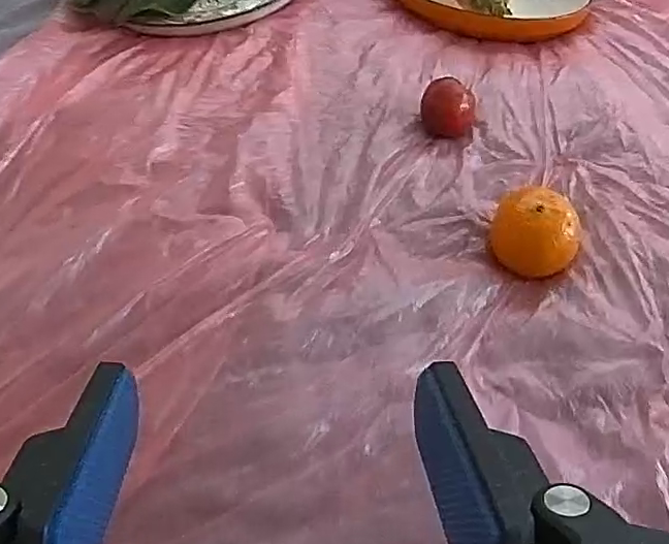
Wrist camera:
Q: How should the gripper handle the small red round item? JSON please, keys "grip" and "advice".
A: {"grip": "gentle", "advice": "close slowly with light force so it doesn't get squashed or roll away"}
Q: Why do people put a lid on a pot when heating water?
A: A lid traps heat and steam, so the water boils sooner and uses less energy.
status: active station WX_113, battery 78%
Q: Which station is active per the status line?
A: The active station is WX_113.
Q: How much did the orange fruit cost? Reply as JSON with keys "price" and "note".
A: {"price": null, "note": "can't tell the price from a photo"}
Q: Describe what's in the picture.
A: Two gripper fingers point over a wrinkled pink plastic cover with an orange fruit and a smaller red round item on it, and parts of two dishes show at the top edge.
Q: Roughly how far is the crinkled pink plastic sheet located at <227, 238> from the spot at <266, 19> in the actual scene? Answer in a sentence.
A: distance from the crinkled pink plastic sheet located at <227, 238> to the spot at <266, 19> is roughly 21.6 cm
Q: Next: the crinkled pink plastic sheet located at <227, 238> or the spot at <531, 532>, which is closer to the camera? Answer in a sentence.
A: When the crinkled pink plastic sheet located at <227, 238> and the spot at <531, 532> are compared by distance to the camera, the closer is the spot at <531, 532>.
